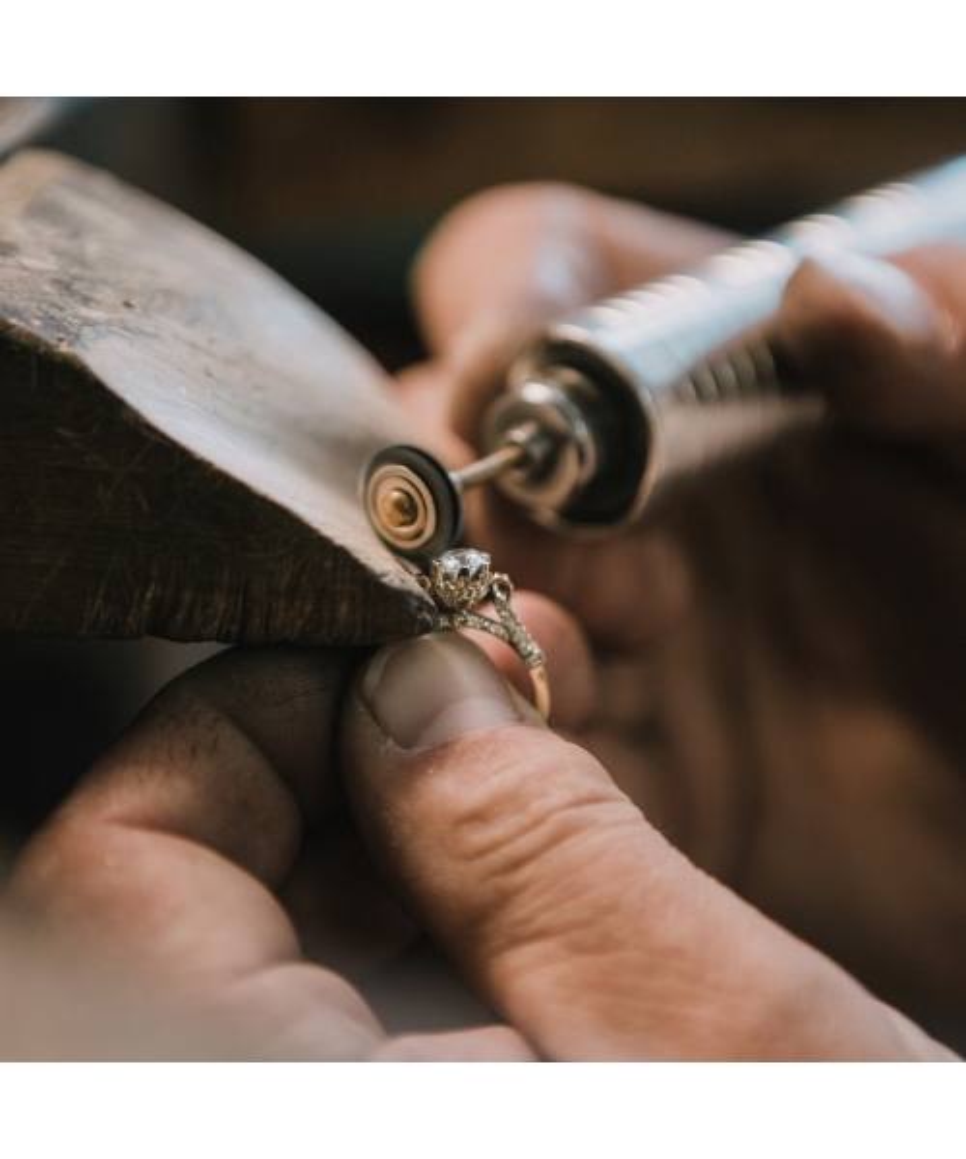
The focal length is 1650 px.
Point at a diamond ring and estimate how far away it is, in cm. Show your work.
Pixel: (476, 590)
Opposite edges: (439, 557), (549, 715)
Span in the image = sqrt((549 - 439)**2 + (715 - 557)**2) = 193 px
Real span ~ 1.8 cm
Distance = focal length * real span / span in the image = 1650 * 1.8 / 193 = 15.4 cm
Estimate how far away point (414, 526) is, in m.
0.16
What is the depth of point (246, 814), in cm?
14.7
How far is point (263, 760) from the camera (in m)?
0.15
